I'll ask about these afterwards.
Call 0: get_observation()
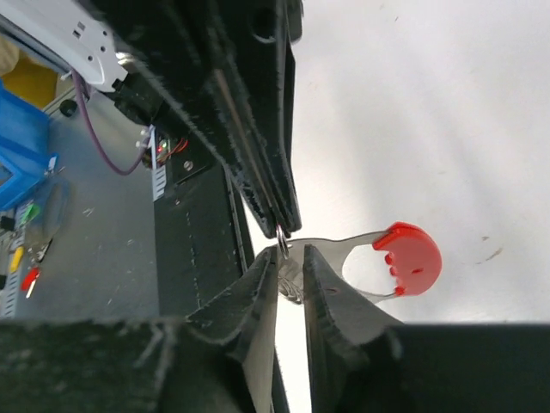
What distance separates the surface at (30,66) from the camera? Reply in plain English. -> The camera is 275.3 centimetres from the surface at (30,66).
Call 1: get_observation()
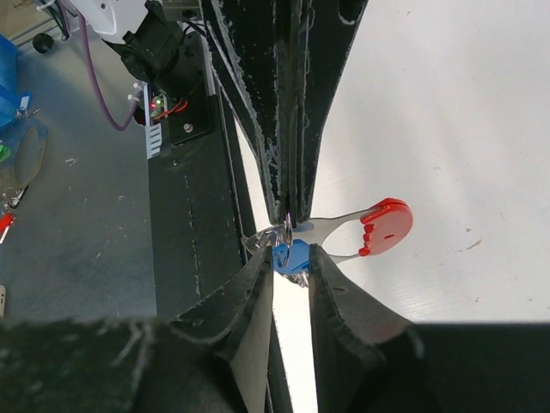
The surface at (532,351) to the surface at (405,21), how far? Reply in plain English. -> Roughly 54.6 centimetres.
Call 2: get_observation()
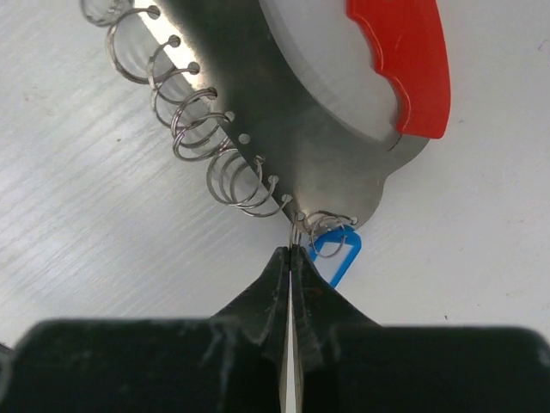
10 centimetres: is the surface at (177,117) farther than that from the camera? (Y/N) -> Y.
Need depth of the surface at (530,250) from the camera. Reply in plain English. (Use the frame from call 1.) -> I'd say 35.3 centimetres.
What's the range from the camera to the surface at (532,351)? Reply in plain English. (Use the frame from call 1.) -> I'd say 3.0 centimetres.
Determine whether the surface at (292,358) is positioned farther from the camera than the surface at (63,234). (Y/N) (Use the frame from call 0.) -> N.
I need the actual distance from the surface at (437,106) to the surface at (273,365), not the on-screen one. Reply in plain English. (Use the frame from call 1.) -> They're about 35.8 centimetres apart.
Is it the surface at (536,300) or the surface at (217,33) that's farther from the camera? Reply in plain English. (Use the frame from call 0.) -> The surface at (536,300), by depth.
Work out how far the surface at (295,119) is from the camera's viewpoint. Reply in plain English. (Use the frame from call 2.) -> It's 14.4 centimetres away.
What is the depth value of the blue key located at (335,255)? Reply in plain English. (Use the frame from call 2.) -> Looks like 17.6 centimetres.
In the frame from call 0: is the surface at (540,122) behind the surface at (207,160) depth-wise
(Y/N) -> N.
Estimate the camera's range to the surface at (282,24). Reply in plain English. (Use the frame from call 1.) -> 10.6 centimetres or so.
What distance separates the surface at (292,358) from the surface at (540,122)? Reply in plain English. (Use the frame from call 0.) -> Approximately 33.3 centimetres.
